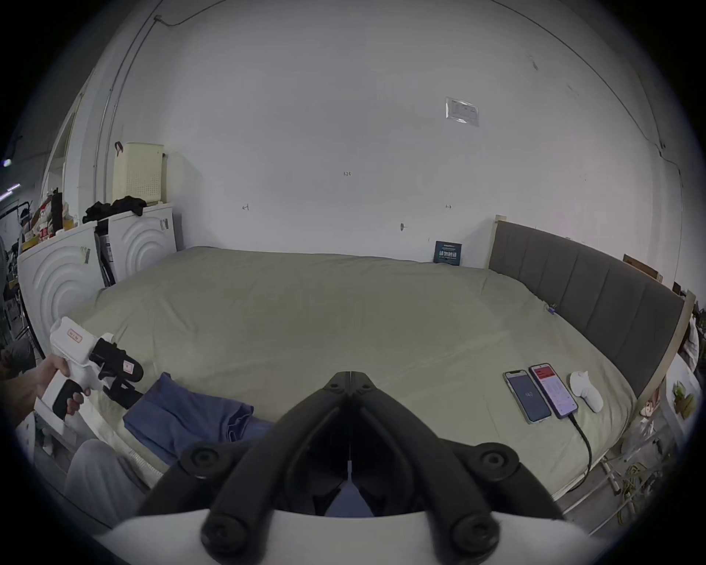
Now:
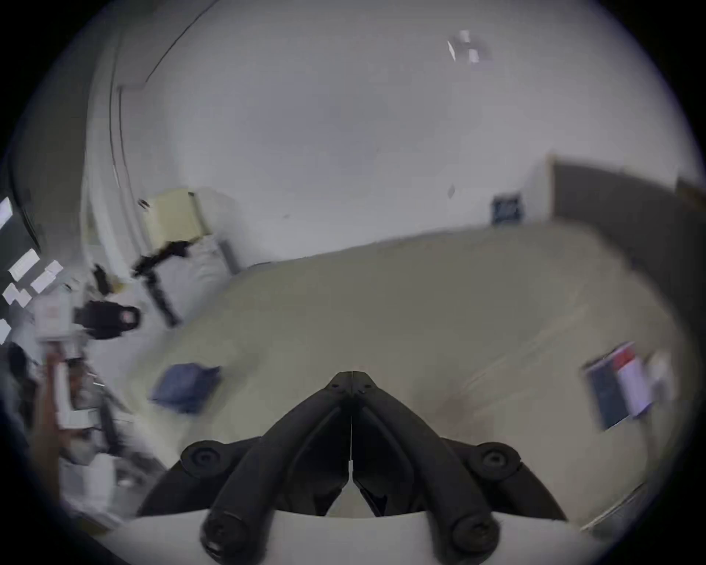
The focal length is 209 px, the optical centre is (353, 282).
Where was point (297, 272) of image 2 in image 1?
[241, 261]
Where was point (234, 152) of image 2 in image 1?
[219, 129]
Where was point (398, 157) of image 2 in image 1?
[366, 180]
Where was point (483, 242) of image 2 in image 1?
[422, 275]
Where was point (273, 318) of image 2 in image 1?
[211, 295]
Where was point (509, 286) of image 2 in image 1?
[440, 311]
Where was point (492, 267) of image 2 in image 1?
[426, 295]
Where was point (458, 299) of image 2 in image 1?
[391, 312]
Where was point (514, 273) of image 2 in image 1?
[446, 303]
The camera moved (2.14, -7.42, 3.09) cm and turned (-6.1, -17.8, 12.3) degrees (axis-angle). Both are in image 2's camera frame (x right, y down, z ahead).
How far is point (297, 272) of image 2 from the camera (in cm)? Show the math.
Match in image 1: (241, 261)
Lens distortion: too large to triangulate
Estimated depth ~ 110.7 cm
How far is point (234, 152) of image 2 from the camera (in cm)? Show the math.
Match in image 1: (219, 129)
Lens distortion: too large to triangulate
Estimated depth ~ 106.1 cm
